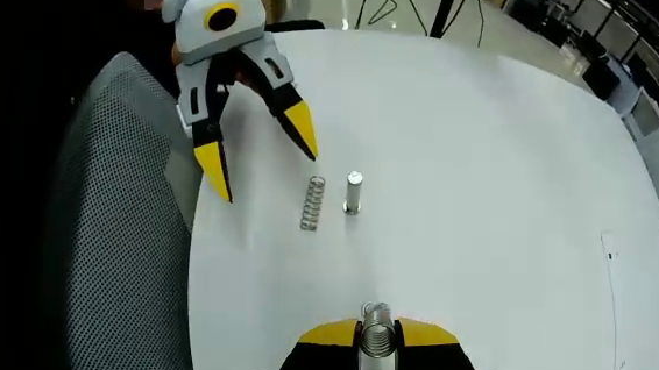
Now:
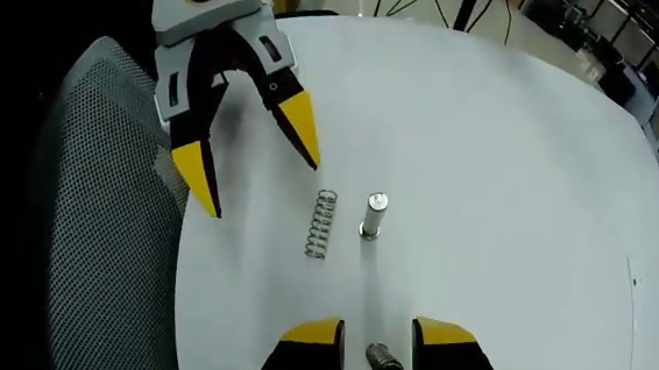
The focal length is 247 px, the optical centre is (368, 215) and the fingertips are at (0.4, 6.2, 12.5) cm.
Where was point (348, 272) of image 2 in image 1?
[336, 244]
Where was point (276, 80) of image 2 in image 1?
[281, 94]
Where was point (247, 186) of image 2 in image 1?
[252, 179]
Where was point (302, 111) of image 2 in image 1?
[302, 116]
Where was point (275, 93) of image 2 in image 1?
[280, 103]
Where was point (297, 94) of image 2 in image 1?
[298, 103]
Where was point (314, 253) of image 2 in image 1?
[308, 227]
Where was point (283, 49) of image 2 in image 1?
[284, 68]
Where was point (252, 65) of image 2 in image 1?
[259, 81]
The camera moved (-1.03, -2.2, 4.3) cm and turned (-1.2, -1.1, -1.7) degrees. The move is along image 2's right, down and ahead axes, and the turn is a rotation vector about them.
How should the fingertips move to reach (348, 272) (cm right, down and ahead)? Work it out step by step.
Match in image 1: (336, 244)
Lens distortion: small
With the camera's turn undone = (336, 244) rotated by (1.2, 1.1, 1.7) degrees = (340, 238)
Disparity in y = 238 - 272 = -34 px
Pixels from centre = 238 - 215 = 23 px
Depth = (focal length × move down - pixels from centre × move ahead) / disparity = (247 × (-2.2) - 23 × 4.3) / (-34) = (-543.4 - 98.9) / (-34) = -642.3 / (-34) = 18.9 cm
Right of the camera ≈ -1.6 cm
Down from the camera ≈ 4.5 cm
From the fingertips = (right, down, depth) - fingertips = (-1.6, 4.5, 18.9) - (0.4, 6.2, 12.5) = (-2.0, -1.7, 6.4) cm
Between the fingers? no
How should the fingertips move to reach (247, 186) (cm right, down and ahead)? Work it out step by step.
Match in image 1: (252, 179)
Lens distortion: too large to triangulate
Depth by eye ≈ 19.8 cm
Right of the camera ≈ -10.7 cm
Down from the camera ≈ -2.5 cm
From the fingertips = (right, down, depth) - fingertips = (-10.7, -2.5, 19.8) - (0.4, 6.2, 12.5) = (-11.1, -8.7, 7.3) cm
Between the fingers? no
